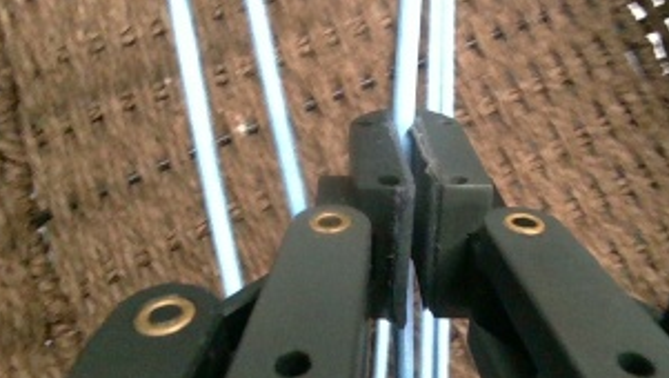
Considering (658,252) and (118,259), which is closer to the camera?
(118,259)

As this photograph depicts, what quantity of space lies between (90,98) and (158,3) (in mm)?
44

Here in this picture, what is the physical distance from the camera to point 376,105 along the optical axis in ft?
0.603

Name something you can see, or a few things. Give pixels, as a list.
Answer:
- thin blue wire hanger (418, 27)

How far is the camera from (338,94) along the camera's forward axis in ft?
0.600

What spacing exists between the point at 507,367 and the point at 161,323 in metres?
0.051

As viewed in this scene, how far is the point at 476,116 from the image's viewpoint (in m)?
0.186

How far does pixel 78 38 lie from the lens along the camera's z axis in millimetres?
177

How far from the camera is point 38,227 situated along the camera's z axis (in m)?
0.160

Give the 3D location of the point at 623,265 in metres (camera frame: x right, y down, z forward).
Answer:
(0.112, 0.030, 0.178)

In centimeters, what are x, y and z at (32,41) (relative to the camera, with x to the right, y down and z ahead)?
(-10.5, -5.1, 17.4)

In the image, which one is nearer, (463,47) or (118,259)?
(118,259)

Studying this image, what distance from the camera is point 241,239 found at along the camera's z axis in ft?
0.545

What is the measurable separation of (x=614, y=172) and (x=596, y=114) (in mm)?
25

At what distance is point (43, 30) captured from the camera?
176mm

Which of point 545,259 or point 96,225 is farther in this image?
point 96,225

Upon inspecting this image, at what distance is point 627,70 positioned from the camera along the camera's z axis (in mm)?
199
